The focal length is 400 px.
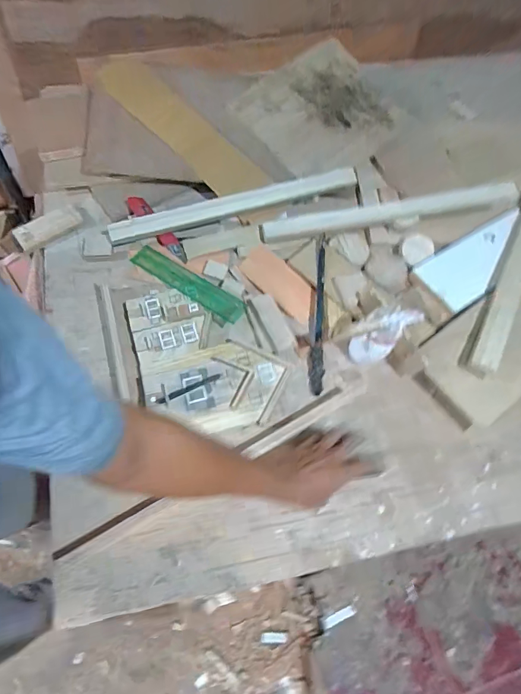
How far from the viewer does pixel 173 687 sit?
3.314 ft

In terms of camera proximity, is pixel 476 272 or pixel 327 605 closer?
pixel 476 272

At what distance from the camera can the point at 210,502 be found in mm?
582

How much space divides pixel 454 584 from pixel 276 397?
899mm

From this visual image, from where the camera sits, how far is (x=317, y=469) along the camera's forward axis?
53.4 cm

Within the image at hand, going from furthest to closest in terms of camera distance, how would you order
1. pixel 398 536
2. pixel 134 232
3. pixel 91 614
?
pixel 134 232 > pixel 398 536 > pixel 91 614

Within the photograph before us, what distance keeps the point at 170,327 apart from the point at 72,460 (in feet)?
1.401

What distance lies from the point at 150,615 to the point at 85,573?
2.401 feet

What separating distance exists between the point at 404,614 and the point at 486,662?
22.3 centimetres

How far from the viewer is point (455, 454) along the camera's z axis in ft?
2.166

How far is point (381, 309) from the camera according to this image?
640mm

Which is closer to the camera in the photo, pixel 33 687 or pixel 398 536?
pixel 398 536

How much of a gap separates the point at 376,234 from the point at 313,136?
250mm

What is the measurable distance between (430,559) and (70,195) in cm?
130.3

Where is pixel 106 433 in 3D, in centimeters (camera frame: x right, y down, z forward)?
(-11.8, 6.6, 29.2)

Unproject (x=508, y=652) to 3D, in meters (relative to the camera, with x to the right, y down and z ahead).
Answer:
(0.653, 0.813, 1.061)

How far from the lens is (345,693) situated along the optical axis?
975mm

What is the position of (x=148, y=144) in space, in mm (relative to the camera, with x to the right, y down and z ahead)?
(-252, -448, 899)

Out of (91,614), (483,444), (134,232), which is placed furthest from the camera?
(134,232)

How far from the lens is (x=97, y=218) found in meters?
0.807

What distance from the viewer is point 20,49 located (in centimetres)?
124.2

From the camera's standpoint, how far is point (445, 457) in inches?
25.77

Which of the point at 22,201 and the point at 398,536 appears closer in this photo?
the point at 398,536
